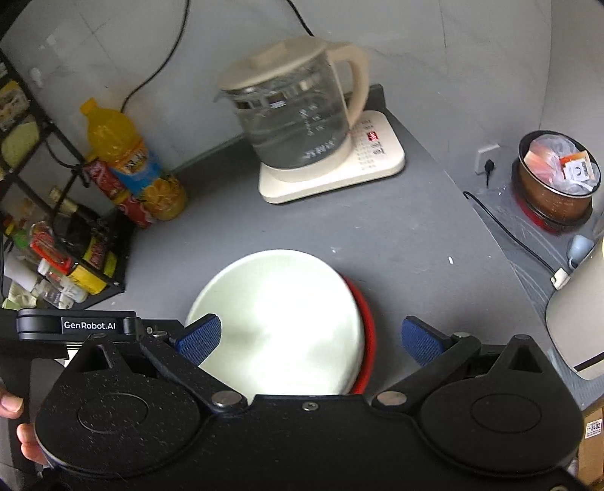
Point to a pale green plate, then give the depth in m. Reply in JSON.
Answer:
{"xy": [279, 320], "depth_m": 0.274}

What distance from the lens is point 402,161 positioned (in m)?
0.374

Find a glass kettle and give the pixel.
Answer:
(297, 114)

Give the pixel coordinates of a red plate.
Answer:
(368, 320)

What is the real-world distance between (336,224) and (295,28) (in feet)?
1.113

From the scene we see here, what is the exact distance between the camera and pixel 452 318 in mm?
265

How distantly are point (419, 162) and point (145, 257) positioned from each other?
0.516m

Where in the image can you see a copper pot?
[554,181]

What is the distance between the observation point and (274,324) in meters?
0.275

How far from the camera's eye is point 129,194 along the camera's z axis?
46.2 cm

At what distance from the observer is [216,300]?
9.88 inches

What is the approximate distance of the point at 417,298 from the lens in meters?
0.290

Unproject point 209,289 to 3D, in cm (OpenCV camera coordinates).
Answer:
(-9.2, 3.5, 24.6)

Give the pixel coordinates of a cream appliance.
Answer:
(578, 314)

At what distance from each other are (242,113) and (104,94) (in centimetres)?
30.6

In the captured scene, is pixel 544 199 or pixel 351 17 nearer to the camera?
pixel 351 17

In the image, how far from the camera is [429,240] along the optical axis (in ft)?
1.052

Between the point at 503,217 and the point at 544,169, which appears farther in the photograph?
the point at 503,217

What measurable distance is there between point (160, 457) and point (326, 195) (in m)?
0.398

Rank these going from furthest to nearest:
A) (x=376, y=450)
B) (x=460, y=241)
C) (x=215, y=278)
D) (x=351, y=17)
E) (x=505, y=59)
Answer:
(x=505, y=59) → (x=351, y=17) → (x=460, y=241) → (x=215, y=278) → (x=376, y=450)

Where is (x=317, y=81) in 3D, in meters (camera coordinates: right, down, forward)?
(0.010, -0.203, 0.295)

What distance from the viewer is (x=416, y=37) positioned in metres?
0.393
